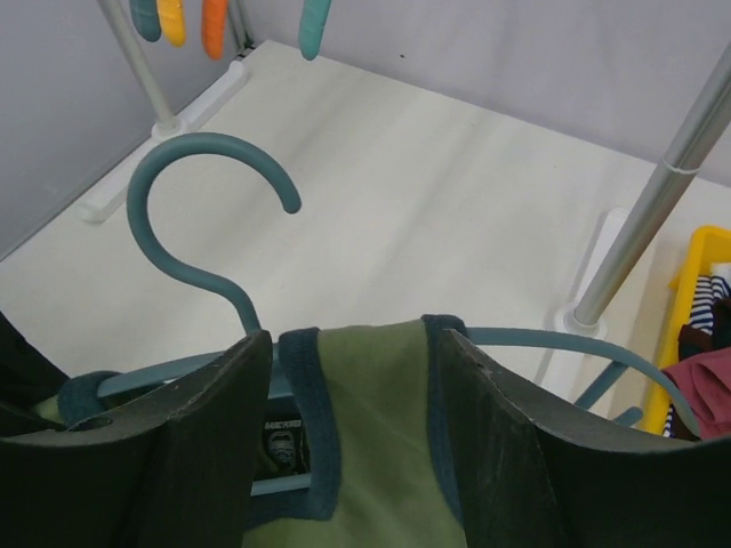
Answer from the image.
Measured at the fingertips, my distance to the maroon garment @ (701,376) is 37.3 cm.
